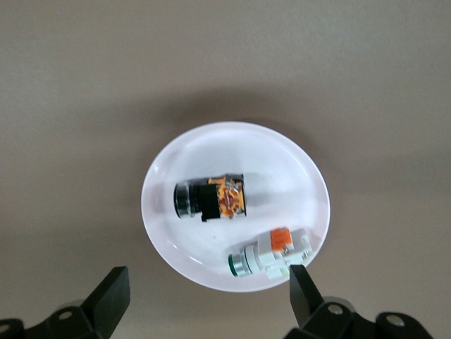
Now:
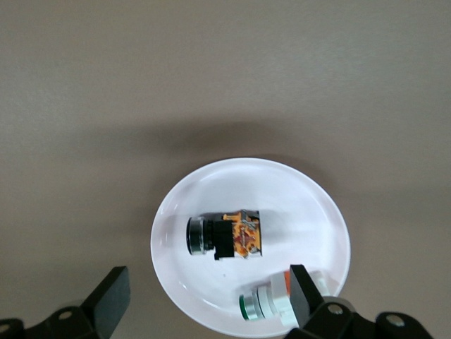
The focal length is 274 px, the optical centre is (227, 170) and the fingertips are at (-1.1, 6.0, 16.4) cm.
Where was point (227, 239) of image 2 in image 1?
[212, 202]
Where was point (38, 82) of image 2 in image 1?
[18, 56]
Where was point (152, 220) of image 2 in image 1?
[141, 188]
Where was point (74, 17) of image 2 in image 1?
out of view
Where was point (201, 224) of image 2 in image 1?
[187, 189]
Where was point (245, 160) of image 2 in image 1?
[228, 125]
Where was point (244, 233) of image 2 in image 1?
[228, 195]
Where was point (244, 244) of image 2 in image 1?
[229, 205]
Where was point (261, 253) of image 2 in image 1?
[245, 213]
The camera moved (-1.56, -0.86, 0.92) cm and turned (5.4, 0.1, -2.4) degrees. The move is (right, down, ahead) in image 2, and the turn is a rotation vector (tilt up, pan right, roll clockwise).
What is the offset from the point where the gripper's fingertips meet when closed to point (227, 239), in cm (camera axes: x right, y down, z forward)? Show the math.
In image 1: (212, 202)
Lens distortion: small
With the camera's turn undone = (212, 202) rotated by (-5.4, -0.1, 2.4) degrees = (209, 228)
Disparity in x = 209 - 227 = -18 px
Pixels from centre = 209 - 227 = -18 px
Depth = (focal length × move right - pixels from centre × move ahead) / disparity = (274 × (-1.56) - (-18) × 0.92) / (-18) = (-427.44 - (-16.56)) / (-18) = -410.88 / (-18) = 22.8 cm
Right of the camera = (x - centre x) × depth / focal length = (227 - 227) × 22.8 / 274 = 0.0 cm
Down from the camera = (y - centre y) × depth / focal length = (239 - 170) × 22.8 / 274 = 5.7 cm
Offset = (right, down, depth) - fingertips = (0.0, 5.7, 22.8) - (-1.1, 6.0, 16.4) = (1.1, -0.3, 6.4) cm
Would closing now pinch that exact spot? no
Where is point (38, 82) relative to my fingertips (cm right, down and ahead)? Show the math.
In image 1: (18, 56)
Lens distortion: small
With the camera's turn undone = (18, 56) rotated by (-5.4, -0.1, 2.4) degrees = (29, 77)
Disparity in x = 29 - 38 = -9 px, too small to triangulate
Depth ≈ 25.4 cm
Right of the camera ≈ -17.7 cm
Down from the camera ≈ -8.3 cm
Offset = (right, down, depth) - fingertips = (-17.7, -8.3, 25.4) - (-1.1, 6.0, 16.4) = (-16.6, -14.3, 9.0) cm
Would closing now pinch that exact spot? no
